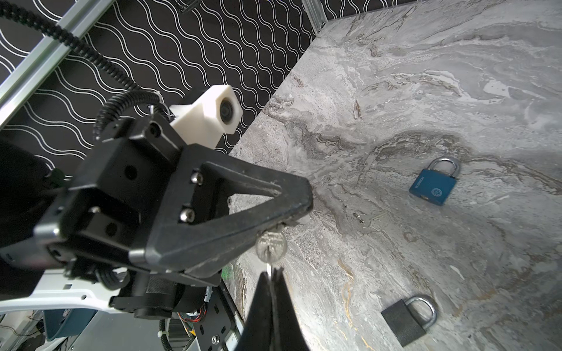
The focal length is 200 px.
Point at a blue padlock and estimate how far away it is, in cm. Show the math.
Position in the image: (432, 187)
Edges: (424, 199), (450, 156)
Size in pixels = √((450 − 424)² + (199 − 156)²) = 50 px
Physical size ≈ 6.7 cm
Distance = focal length × physical size ÷ size in pixels = 200 × 6.7 ÷ 50 = 26.8 cm
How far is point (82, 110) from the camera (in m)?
0.415
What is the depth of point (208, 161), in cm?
11.8
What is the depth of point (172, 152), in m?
0.115
